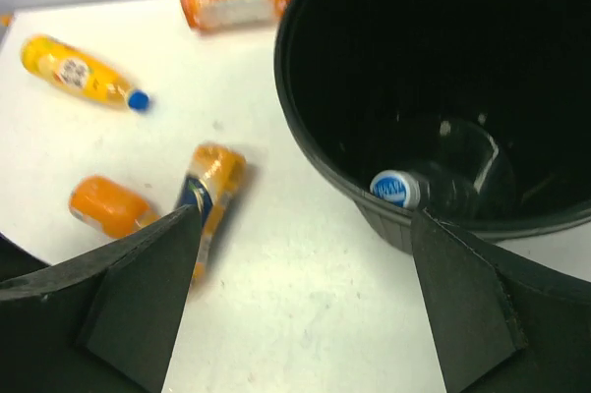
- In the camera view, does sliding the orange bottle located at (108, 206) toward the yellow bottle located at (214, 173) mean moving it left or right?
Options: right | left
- right
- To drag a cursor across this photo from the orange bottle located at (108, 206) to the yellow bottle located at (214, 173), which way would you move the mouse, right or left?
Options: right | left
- right
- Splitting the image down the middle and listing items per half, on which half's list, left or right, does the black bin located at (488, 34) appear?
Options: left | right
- right
